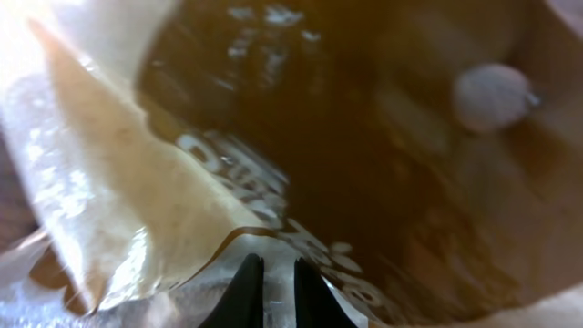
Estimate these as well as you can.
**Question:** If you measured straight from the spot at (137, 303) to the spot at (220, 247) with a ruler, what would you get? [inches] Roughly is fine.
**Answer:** The real-world distance between the spot at (137, 303) and the spot at (220, 247) is approximately 2 inches.

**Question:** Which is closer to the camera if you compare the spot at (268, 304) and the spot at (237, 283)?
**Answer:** Between the spot at (268, 304) and the spot at (237, 283), the one that comes first in depth is the spot at (237, 283).

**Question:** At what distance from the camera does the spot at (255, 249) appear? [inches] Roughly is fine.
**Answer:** In this image, the depth of the spot at (255, 249) is roughly 4 inches.

